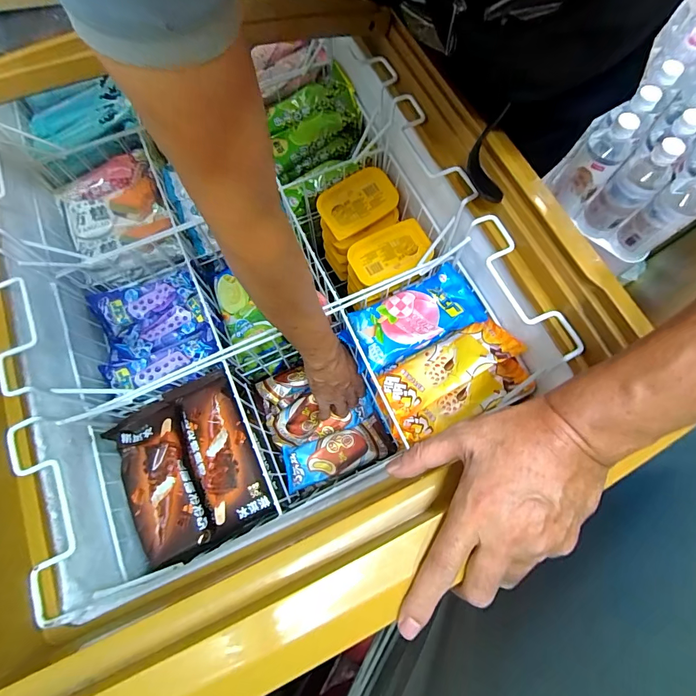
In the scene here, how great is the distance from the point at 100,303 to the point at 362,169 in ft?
1.526

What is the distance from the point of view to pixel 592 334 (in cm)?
37.7

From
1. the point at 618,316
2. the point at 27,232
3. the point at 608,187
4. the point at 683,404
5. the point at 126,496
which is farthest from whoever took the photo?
the point at 608,187

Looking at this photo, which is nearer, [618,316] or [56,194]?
[618,316]

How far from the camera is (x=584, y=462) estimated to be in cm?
24.3

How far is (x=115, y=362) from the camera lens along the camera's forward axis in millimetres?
546

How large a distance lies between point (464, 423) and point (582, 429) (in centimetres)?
7.5

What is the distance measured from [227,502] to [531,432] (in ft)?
1.180

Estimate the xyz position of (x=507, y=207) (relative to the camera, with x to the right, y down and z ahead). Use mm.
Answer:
(181, -159, 420)

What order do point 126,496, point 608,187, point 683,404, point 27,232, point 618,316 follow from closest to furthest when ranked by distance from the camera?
point 683,404 < point 618,316 < point 126,496 < point 27,232 < point 608,187

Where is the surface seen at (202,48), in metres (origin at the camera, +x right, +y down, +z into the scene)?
(-0.079, -0.162, 0.200)

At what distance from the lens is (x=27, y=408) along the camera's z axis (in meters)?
0.384

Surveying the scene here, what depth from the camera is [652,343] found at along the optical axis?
214 mm

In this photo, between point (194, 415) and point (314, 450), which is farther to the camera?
point (314, 450)

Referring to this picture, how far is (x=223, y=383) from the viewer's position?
1.624ft

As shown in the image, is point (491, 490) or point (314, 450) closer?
point (491, 490)

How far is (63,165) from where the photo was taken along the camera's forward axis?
61.9 cm

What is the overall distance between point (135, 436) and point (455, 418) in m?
0.420

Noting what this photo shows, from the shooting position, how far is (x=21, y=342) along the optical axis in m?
0.422

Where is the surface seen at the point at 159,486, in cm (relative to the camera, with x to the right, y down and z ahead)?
(-23.6, 17.4, 46.3)

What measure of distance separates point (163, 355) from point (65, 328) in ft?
0.409

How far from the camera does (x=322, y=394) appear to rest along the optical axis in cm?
55.3

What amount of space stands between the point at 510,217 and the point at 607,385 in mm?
260
